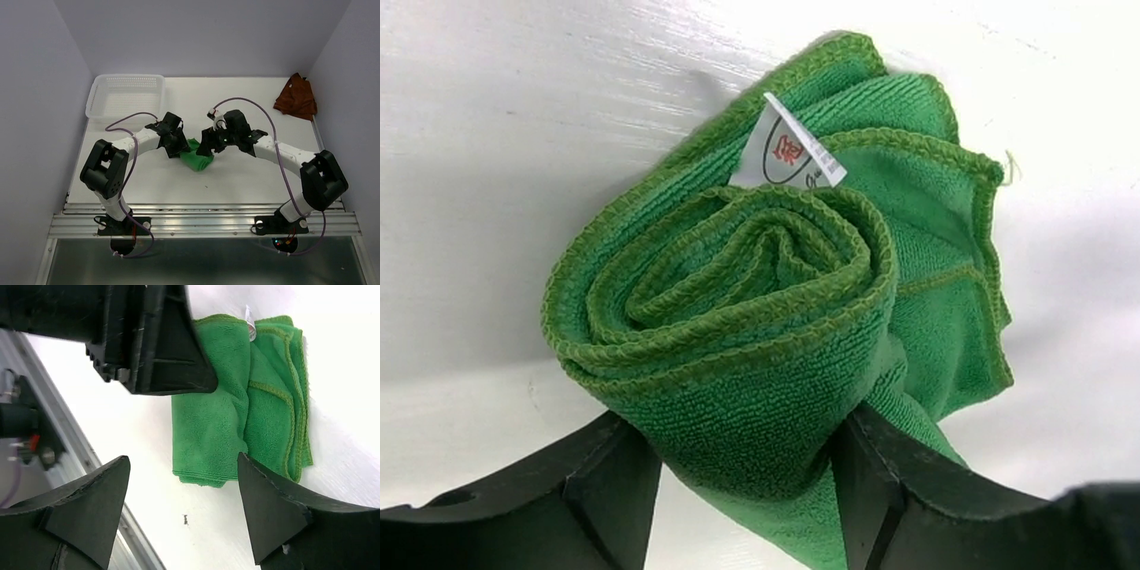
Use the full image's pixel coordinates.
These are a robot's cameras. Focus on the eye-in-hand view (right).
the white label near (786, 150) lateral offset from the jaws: Right: 1.1 cm
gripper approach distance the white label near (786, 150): 3.3 cm
